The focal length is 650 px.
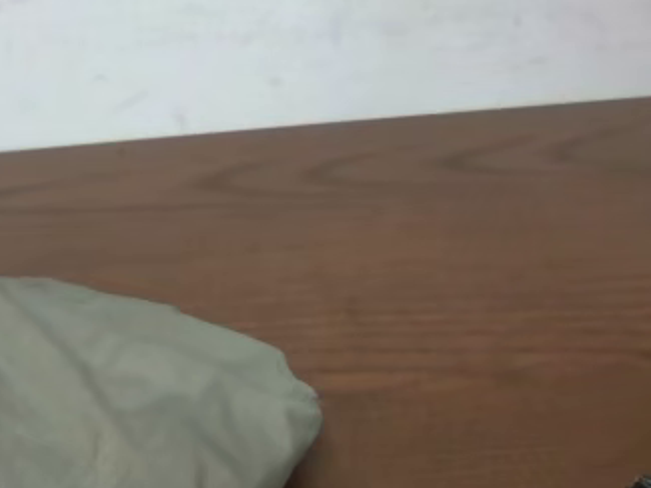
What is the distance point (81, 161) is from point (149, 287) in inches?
8.32

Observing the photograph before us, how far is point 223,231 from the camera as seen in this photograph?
18.27 inches

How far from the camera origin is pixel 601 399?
12.59 inches

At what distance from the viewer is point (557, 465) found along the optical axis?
0.946 feet

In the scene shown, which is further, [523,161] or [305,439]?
[523,161]

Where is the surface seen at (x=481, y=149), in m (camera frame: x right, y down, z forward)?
(0.132, -0.080, 0.560)

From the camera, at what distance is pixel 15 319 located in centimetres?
26.4

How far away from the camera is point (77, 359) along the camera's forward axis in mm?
248

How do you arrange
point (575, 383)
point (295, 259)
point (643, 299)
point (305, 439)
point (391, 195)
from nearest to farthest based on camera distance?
point (305, 439)
point (575, 383)
point (643, 299)
point (295, 259)
point (391, 195)

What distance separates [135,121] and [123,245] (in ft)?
0.577

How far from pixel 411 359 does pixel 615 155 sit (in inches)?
11.90

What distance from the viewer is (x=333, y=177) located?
52.5 cm

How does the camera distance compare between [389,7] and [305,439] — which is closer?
[305,439]

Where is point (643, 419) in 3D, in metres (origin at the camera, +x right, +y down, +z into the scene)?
(0.153, 0.084, 0.309)

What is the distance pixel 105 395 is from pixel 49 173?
0.373 m

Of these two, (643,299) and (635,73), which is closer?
(643,299)

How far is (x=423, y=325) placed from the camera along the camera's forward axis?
14.67 inches

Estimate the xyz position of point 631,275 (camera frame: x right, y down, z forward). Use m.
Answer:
(0.190, 0.020, 0.405)

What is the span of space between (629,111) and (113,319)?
0.526 m

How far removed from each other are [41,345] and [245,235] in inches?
8.61

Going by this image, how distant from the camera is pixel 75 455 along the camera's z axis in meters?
0.210

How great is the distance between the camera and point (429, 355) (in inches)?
13.84

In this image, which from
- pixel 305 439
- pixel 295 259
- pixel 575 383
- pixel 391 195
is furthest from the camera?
pixel 391 195
